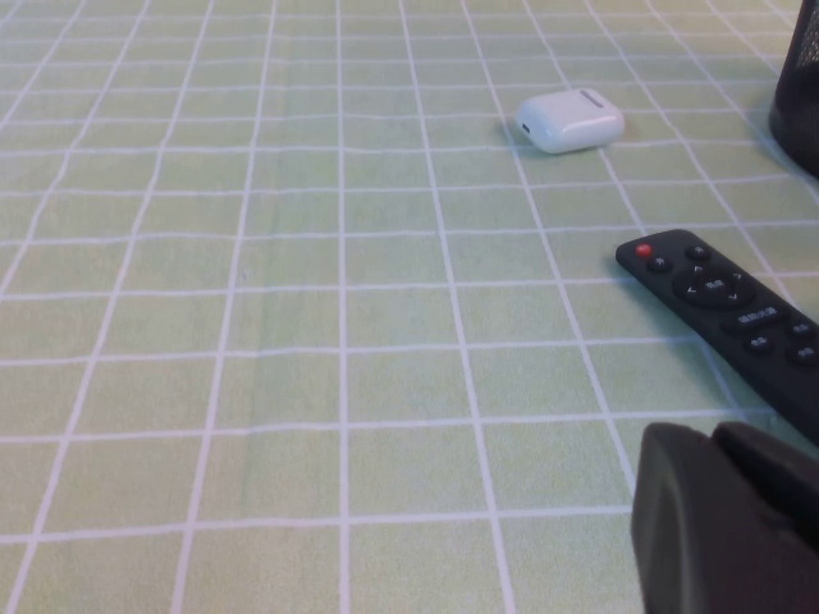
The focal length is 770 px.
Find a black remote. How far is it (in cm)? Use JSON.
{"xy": [736, 321], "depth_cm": 29.8}
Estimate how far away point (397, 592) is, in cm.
23.1
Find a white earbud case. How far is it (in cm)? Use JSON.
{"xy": [570, 118], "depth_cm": 41.8}
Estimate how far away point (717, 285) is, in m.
0.32
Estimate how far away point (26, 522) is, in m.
0.25
